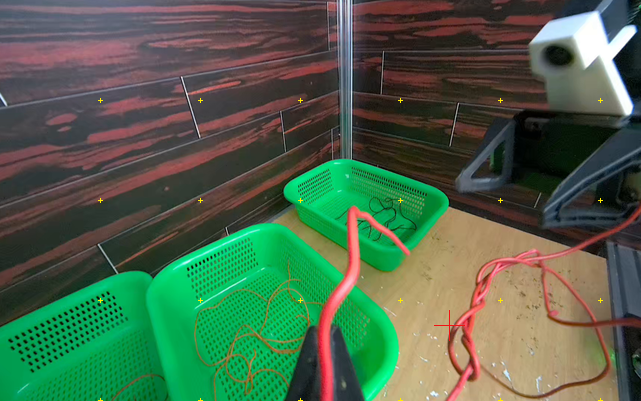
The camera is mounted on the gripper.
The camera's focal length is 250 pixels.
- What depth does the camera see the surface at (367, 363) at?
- 37.8 centimeters
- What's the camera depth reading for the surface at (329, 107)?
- 81.0 centimeters
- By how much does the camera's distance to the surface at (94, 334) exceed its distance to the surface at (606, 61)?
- 27.0 centimeters
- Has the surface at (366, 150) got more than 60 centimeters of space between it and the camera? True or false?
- true
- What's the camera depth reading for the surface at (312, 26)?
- 65.6 centimeters
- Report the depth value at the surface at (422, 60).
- 64.5 centimeters
